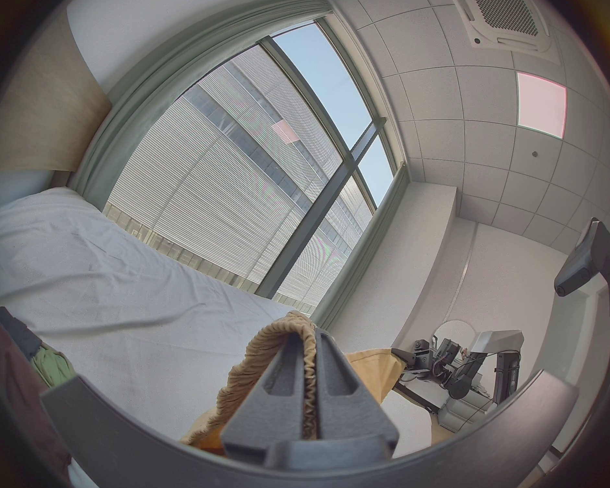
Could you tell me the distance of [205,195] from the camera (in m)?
1.00

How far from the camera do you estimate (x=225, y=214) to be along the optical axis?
3.730 feet

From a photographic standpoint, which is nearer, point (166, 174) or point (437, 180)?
point (166, 174)

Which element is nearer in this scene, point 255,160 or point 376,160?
point 255,160

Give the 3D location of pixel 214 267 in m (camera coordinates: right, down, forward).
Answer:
(-0.678, 0.178, 1.166)

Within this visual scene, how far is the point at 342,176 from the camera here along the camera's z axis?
5.337 feet

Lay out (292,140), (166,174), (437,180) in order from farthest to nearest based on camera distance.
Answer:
(437,180) > (292,140) > (166,174)

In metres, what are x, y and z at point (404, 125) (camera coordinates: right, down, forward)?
(1.267, -1.513, 1.678)

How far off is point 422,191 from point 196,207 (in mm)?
2898

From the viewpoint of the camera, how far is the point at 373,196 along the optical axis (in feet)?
7.10

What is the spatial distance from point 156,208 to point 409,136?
2.76 meters

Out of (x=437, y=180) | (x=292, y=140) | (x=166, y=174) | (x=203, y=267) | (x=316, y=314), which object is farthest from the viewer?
(x=437, y=180)

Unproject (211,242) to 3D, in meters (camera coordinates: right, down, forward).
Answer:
(-0.673, -0.009, 1.123)

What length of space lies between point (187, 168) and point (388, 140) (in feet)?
8.26

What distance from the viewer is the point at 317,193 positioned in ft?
5.39

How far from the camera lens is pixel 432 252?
1.78m

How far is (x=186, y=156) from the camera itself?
850 mm

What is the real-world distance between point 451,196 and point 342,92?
6.665 feet

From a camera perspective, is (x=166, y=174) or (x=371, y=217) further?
(x=371, y=217)

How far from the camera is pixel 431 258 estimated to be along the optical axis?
5.793 ft

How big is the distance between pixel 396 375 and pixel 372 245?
1.99 m

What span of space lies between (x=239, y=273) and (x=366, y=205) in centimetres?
174.6

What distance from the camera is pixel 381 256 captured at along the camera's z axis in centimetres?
216.1
